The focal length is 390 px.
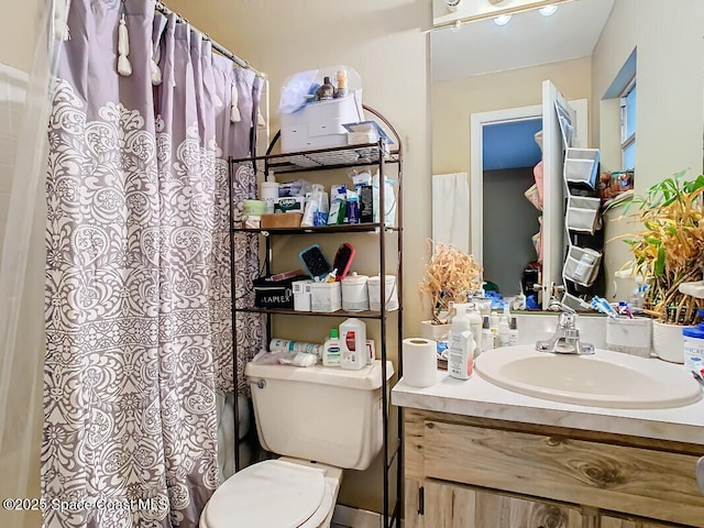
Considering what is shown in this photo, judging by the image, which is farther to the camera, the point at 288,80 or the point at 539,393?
the point at 288,80

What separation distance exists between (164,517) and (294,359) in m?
0.59

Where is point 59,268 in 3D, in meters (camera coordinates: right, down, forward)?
(-0.70, 0.01, 0.93)

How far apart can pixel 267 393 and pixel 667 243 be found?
1378 millimetres

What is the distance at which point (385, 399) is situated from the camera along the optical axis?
4.26 ft

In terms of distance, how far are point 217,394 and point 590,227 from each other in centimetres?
147

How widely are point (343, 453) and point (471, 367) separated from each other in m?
0.59

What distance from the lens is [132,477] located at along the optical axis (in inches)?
43.5

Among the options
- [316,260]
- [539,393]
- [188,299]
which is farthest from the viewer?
[316,260]

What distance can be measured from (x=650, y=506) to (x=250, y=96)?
172 cm

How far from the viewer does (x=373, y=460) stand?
4.66 ft

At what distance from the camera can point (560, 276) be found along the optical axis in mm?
1335

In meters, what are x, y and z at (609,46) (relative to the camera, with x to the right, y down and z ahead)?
(0.84, -0.71, 1.26)

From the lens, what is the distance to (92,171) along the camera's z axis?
992mm

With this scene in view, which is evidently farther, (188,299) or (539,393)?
(188,299)

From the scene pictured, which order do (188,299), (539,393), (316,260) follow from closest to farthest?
(539,393)
(188,299)
(316,260)

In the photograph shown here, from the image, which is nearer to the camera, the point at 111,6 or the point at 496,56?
the point at 111,6

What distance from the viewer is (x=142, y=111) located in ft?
3.59

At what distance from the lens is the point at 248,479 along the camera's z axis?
1.25 meters

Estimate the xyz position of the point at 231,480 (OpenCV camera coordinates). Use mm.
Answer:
(-389, 698, 1251)

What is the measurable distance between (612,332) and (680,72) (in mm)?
820

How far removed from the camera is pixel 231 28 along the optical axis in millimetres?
1713

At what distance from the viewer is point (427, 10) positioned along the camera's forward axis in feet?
4.63
